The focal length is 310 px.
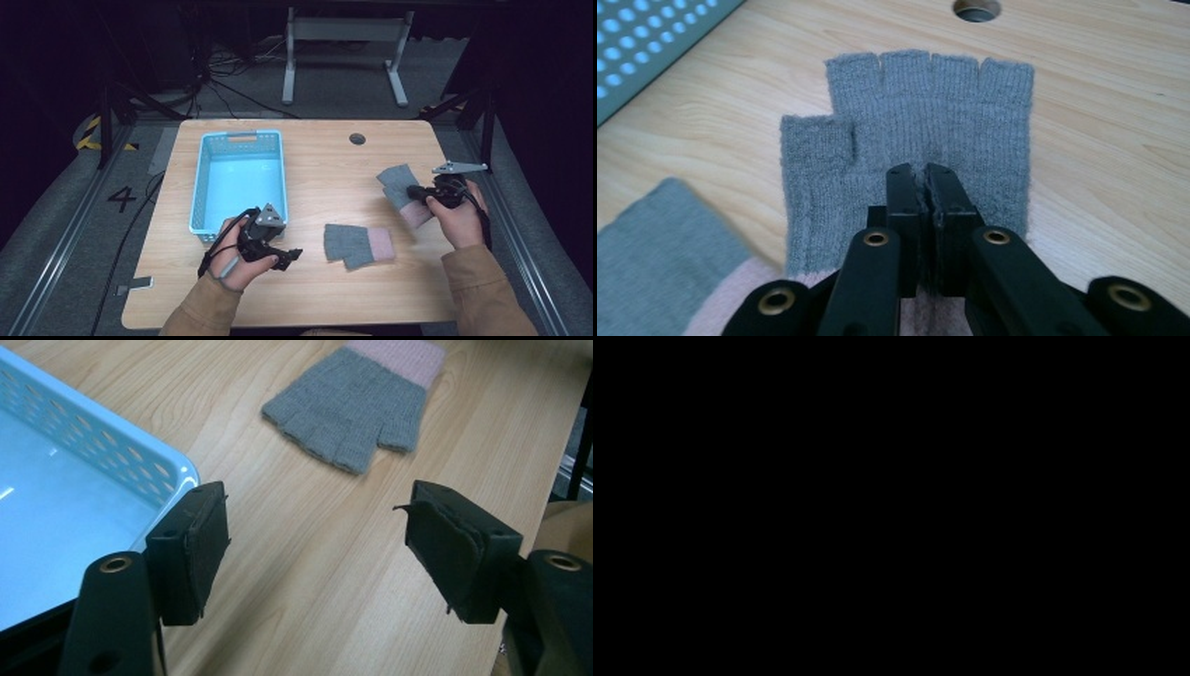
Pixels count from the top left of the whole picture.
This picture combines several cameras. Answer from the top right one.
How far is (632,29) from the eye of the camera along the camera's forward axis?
253 mm

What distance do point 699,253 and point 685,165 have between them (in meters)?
0.08

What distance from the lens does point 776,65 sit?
0.29 metres

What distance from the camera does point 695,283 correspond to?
188 millimetres

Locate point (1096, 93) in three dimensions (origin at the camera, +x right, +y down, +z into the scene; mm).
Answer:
(169, -62, 249)

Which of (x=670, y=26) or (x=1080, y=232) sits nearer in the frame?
(x=1080, y=232)

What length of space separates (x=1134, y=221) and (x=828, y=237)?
0.20 meters

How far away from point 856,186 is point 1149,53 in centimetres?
30.6

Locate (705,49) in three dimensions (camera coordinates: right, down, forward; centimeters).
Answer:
(-19.0, -12.0, 30.6)

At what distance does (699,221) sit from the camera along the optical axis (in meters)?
0.21

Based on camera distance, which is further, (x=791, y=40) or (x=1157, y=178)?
(x=791, y=40)

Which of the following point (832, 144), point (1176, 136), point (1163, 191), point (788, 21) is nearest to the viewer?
point (832, 144)

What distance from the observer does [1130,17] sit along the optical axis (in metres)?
0.29

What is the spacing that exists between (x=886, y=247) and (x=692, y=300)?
178 millimetres

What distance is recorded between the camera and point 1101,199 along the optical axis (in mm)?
204

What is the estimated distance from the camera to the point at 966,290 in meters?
0.07

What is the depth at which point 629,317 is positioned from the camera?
0.18 metres

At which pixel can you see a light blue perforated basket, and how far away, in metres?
(641, 42), 0.261 metres
